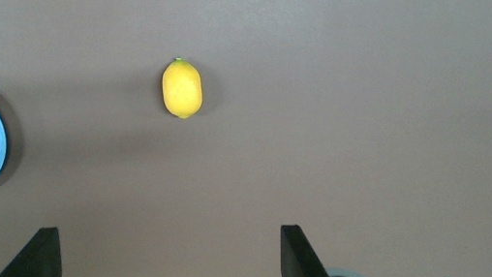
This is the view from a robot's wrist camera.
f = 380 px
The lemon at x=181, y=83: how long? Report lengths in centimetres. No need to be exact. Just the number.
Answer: 9
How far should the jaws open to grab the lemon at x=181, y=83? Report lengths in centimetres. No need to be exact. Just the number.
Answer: 6
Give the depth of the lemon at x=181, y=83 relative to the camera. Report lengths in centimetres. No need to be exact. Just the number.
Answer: 55
